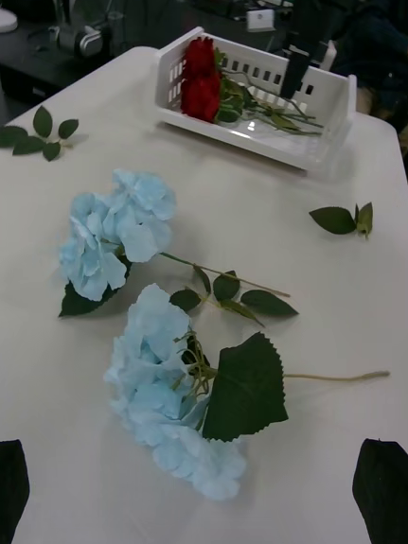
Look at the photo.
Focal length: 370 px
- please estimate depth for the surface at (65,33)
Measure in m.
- 2.114 m, roughly.
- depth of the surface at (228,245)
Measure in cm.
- Looks like 52.3 cm.
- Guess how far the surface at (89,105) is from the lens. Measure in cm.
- The depth is 72.0 cm.
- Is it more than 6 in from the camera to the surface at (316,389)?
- yes
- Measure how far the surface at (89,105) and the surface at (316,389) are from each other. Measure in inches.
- approx 25.8 in
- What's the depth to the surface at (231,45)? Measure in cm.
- Roughly 80.0 cm from the viewpoint.
